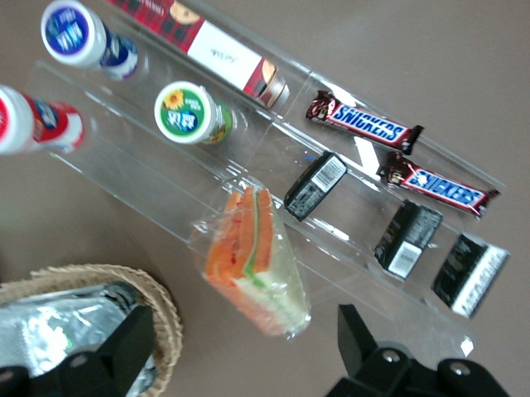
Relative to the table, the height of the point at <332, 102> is 1.8 inches.
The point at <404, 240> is 5.6 inches above the table.
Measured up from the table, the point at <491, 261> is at 5.6 inches.
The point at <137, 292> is 2.5 inches above the table.
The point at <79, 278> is 2.0 inches above the table.
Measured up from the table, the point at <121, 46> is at 5.0 inches.
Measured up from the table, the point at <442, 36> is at 0.0 inches.
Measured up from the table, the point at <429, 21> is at 0.0 inches.
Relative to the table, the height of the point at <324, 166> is 5.7 inches.
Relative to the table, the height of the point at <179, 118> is 6.8 inches.
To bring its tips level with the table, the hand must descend 12.3 inches.
